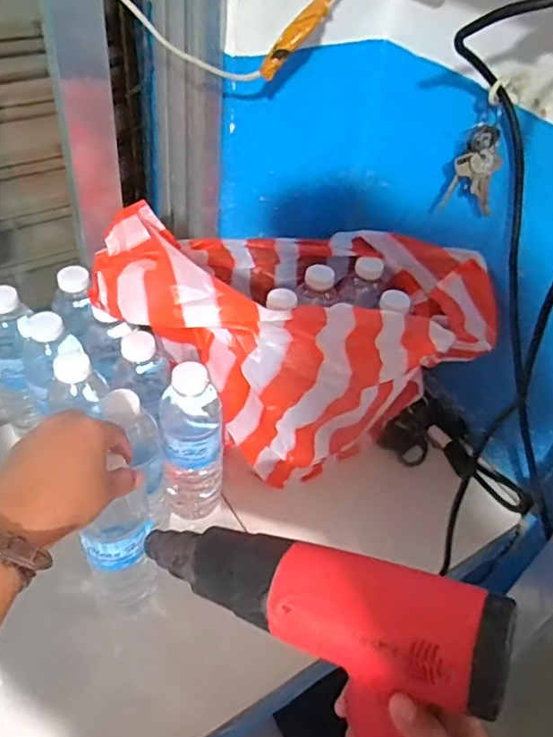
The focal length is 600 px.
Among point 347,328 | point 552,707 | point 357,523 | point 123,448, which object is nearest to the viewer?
point 123,448

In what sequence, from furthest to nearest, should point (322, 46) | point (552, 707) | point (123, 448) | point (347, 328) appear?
point (552, 707) > point (322, 46) > point (347, 328) > point (123, 448)

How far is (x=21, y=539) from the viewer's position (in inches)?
12.57

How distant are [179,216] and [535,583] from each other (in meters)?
1.357

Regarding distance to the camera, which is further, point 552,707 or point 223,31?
point 552,707

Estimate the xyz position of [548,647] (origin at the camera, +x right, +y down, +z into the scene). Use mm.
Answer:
(683, 701, 1513)

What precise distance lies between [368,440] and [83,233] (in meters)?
0.405

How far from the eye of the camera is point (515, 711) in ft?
4.775

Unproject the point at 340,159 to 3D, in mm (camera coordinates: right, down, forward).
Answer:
(79, -258, 734)

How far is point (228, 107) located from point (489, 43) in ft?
0.843

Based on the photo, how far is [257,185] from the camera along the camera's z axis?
0.698 meters

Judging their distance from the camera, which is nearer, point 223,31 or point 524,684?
point 223,31

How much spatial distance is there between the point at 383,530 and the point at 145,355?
0.343 metres

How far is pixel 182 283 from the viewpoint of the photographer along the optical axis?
46.8 cm

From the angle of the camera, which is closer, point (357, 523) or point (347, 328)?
point (347, 328)

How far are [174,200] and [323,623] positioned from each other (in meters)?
0.551

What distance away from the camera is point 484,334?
601mm

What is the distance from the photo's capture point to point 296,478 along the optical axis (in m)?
0.703

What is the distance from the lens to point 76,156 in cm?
57.6

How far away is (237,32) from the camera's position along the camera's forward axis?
560 millimetres

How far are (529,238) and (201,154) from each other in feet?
1.175

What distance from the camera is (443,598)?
14.79 inches

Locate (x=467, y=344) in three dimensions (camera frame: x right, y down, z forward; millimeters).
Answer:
(188, -23, 587)
